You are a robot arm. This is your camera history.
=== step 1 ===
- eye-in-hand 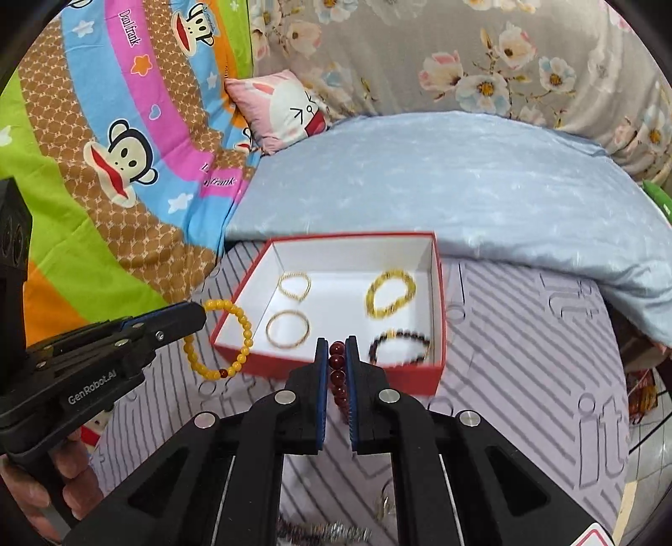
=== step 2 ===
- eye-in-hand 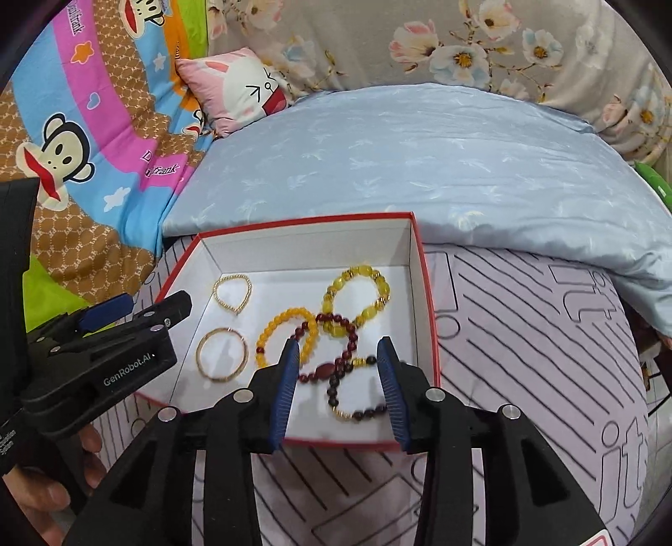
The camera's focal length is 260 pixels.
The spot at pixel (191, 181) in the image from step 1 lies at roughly 51.5 centimeters from the camera.
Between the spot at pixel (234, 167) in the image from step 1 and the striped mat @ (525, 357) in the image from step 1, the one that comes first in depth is the striped mat @ (525, 357) in the image from step 1.
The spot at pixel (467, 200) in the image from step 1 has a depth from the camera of 39.3 centimeters.
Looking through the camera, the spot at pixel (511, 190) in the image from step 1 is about 40.0 centimeters away.
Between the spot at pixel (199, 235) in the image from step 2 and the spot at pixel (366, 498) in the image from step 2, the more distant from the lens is the spot at pixel (199, 235) in the image from step 2.
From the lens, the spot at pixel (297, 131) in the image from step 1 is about 83.3 centimeters away.
